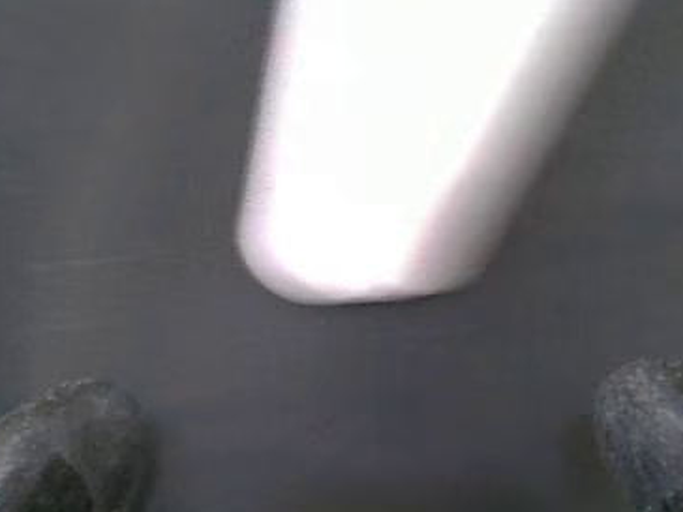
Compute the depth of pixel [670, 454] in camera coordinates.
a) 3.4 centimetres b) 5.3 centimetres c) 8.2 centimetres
c
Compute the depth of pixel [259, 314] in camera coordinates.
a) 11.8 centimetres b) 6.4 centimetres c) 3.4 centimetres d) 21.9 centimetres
a
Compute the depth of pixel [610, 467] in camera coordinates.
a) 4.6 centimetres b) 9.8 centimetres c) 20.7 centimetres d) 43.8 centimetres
b
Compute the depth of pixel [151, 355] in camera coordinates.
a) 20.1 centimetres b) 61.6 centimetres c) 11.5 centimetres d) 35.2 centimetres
c
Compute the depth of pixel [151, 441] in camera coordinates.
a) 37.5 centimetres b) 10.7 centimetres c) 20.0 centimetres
b
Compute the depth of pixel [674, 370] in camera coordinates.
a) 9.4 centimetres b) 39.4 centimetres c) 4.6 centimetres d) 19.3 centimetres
a
